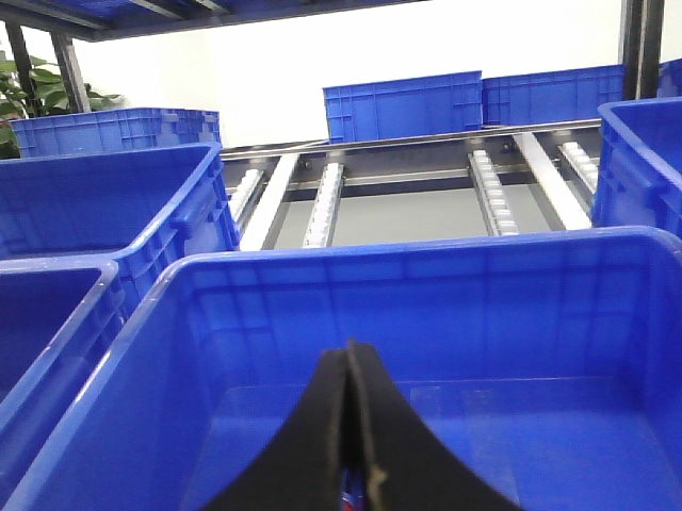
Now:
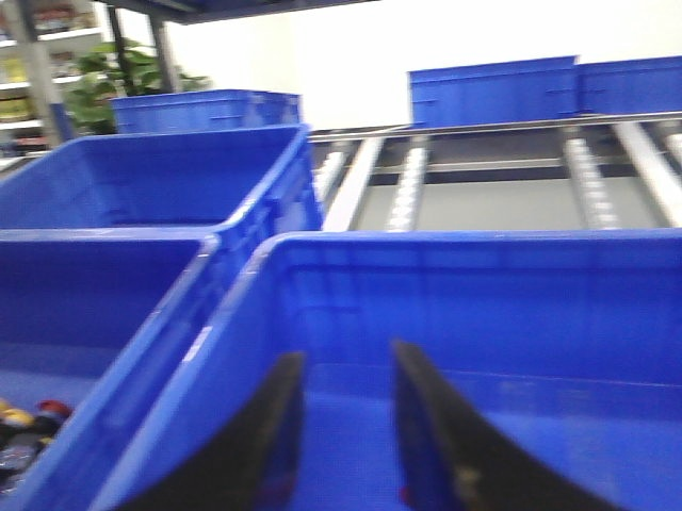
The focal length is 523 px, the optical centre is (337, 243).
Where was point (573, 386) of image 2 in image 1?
[478, 387]
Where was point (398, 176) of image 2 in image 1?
[315, 191]
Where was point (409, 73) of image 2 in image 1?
[324, 90]
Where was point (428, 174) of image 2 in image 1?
[344, 188]
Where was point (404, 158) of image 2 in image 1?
[321, 173]
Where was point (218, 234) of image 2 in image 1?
[116, 261]
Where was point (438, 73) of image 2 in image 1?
[352, 89]
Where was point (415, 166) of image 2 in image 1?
[331, 181]
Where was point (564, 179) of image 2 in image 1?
[470, 188]
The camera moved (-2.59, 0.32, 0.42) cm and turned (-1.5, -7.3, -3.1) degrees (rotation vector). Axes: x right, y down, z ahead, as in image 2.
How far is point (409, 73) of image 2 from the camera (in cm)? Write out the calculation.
In image 1: (324, 90)
Lens distortion: small
With the camera's turn undone = (324, 90) rotated by (1.5, 7.3, 3.1) degrees = (400, 75)
Parallax in x = 400 - 409 = -9 px, too small to triangulate
Depth ≈ 145.1 cm
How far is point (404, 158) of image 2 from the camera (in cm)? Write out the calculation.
In image 1: (321, 173)
Lens distortion: small
With the camera's turn undone = (321, 173) rotated by (1.5, 7.3, 3.1) degrees = (392, 160)
Parallax in x = 392 - 404 = -12 px
Pixels from centre = 392 - 337 = 55 px
Depth = (focal length × move right - pixels from centre × move ahead) / parallax = (523 × (-2.59) - 55 × 0.42) / (-12) = (-1354.57 - 23.1) / (-12) = -1377.67 / (-12) = 114.8 cm
